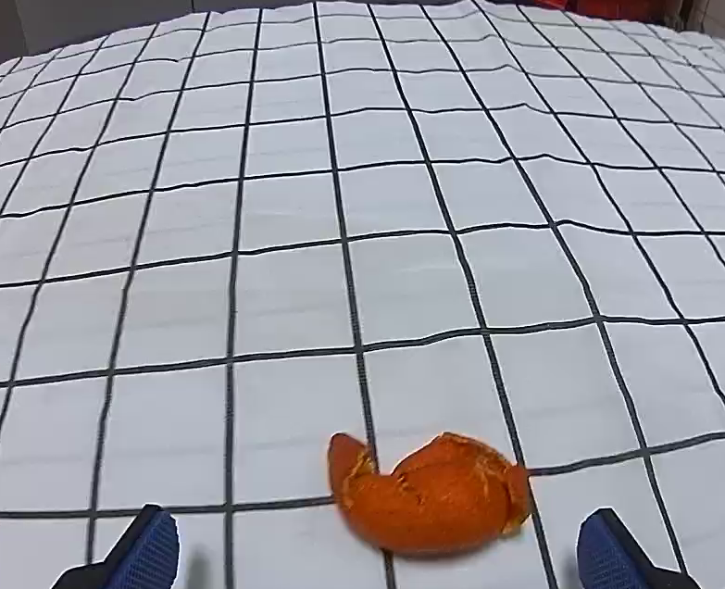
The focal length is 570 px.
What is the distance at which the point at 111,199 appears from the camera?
0.731 ft

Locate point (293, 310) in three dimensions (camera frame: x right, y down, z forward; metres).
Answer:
(-0.022, 0.005, 0.179)

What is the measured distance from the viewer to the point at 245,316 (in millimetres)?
178

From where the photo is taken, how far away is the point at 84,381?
6.31 inches

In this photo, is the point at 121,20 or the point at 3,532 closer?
the point at 3,532

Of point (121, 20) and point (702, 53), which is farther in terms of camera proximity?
point (121, 20)

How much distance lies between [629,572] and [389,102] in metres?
0.241

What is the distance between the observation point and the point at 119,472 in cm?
14.0

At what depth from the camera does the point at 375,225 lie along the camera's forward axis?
206mm

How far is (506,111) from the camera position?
0.882 ft

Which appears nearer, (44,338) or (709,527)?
(709,527)

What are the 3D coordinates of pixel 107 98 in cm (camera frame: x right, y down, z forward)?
(-14.4, -11.5, 28.7)

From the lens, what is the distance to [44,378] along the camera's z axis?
0.161m

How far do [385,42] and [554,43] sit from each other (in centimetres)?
11.5

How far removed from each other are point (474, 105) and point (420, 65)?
5.4cm

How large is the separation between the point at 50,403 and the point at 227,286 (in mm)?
70

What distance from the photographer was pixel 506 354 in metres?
0.165

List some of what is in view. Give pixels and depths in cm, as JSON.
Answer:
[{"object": "orange peel", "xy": [428, 503], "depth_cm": 11.6}, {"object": "white grid-patterned tablecloth", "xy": [287, 223], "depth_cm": 20.8}]
